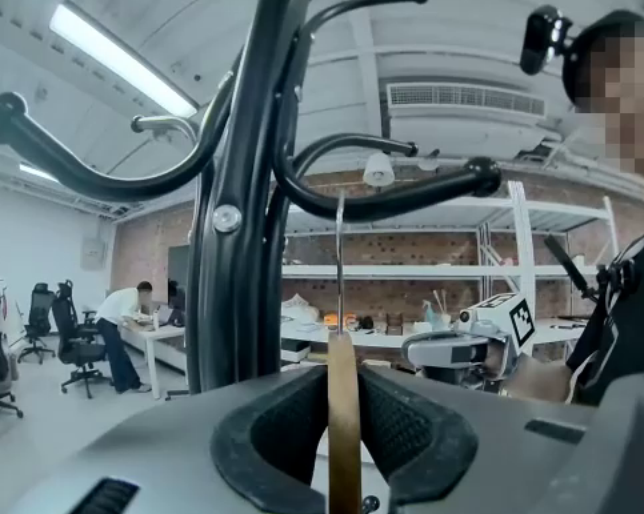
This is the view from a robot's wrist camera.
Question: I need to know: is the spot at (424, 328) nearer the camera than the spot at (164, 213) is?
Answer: yes

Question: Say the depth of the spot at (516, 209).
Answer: 92 centimeters

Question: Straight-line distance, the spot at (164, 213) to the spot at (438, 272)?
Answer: 385 centimeters

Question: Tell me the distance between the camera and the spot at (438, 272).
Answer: 105 centimeters

